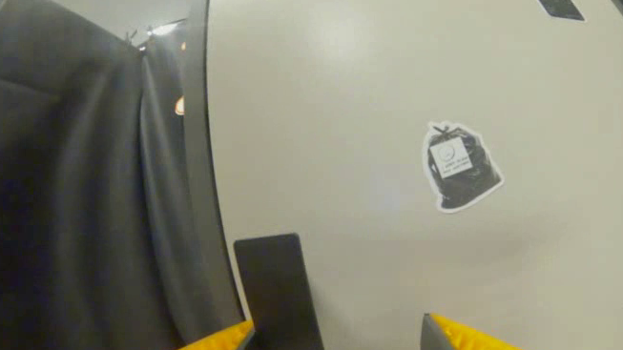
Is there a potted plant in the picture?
No, there is no potted plant in the picture.
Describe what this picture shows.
A pale, smooth surface has a sticker of a dark tied bag and a flat black rectangular piece on it, with dark fabric hanging on the left and yellow-orange gripper tips at the bottom edge.
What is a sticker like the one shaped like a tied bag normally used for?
It is normally used to decorate a surface.
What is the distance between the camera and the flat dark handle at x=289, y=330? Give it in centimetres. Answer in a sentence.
The flat dark handle at x=289, y=330 sits 11.7 centimetres from the camera.
